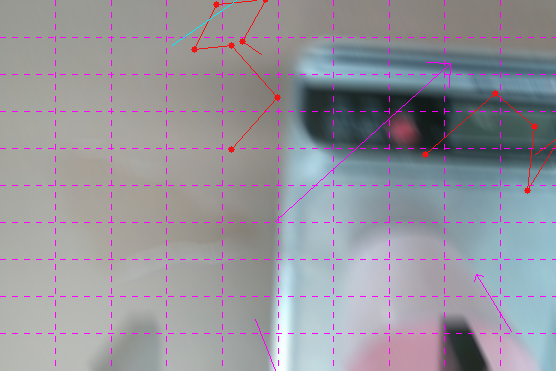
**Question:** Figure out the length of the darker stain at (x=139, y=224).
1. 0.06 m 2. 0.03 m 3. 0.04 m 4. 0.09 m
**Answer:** 4

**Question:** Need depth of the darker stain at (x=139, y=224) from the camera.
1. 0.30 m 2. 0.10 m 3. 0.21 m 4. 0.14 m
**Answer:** 1

